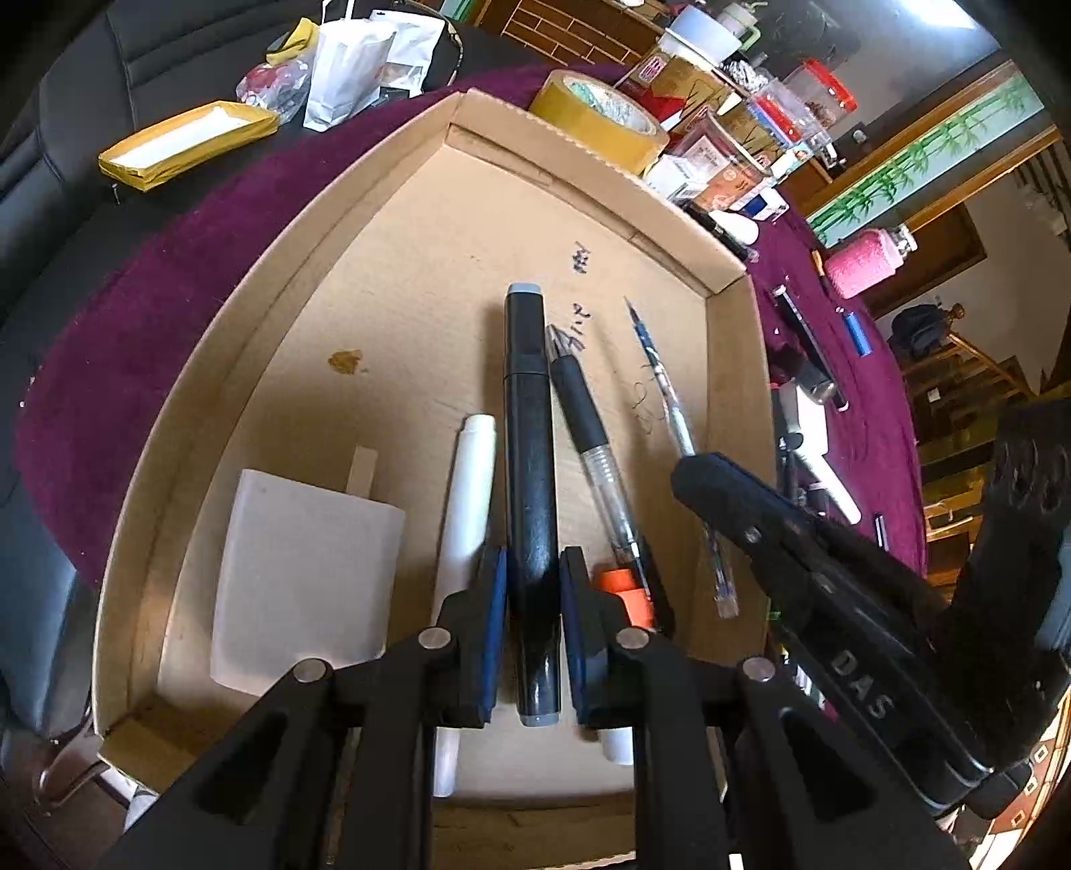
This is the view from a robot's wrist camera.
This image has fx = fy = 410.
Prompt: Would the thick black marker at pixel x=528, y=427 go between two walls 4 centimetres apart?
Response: Yes

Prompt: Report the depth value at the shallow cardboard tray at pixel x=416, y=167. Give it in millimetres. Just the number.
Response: 166

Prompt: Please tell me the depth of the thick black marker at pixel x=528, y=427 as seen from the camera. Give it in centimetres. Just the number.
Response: 12.5

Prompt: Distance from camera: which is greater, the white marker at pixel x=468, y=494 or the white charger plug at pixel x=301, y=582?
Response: white marker

